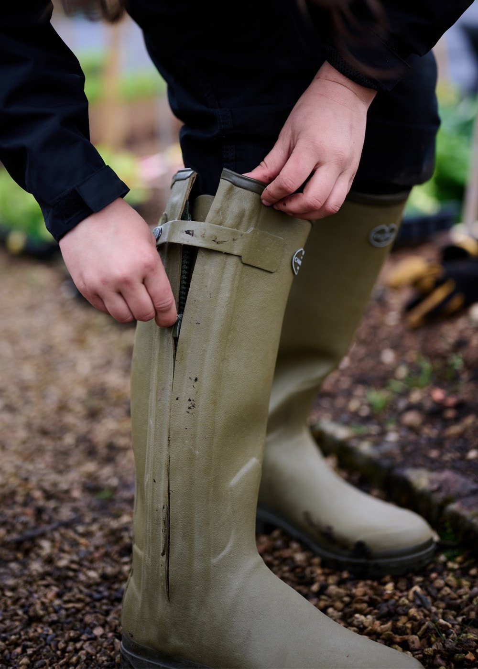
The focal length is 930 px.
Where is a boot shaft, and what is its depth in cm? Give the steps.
Position in the image: (207, 400)
Opposite edges: (157, 637), (244, 179)
Apparent span = √((244 − 157)² + (637 − 179)²) = 466 px
True span ≈ 38.3 cm
Distance from the camera = focal length × true span ÷ apparent span = 930 × 38.3 ÷ 466 = 76.4 cm
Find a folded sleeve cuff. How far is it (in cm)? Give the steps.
Position in the image: (83, 200)
Opposite edges: (46, 226), (118, 177)
Apparent span = √((118 − 46)² + (226 − 177)²) = 87 px
True span ≈ 6.7 cm
Distance from the camera = focal length × true span ÷ apparent span = 930 × 6.7 ÷ 87 = 71.6 cm
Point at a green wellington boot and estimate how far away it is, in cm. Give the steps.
Position in the image: (298, 386)
Opposite edges: (335, 565), (343, 204)
Apparent span = √((343 − 335)² + (565 − 204)²) = 361 px
True span ≈ 36.9 cm
Distance from the camera = focal length × true span ÷ apparent span = 930 × 36.9 ÷ 361 = 95.1 cm
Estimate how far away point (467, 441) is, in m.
1.132
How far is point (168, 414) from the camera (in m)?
0.755
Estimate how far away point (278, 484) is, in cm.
98.7
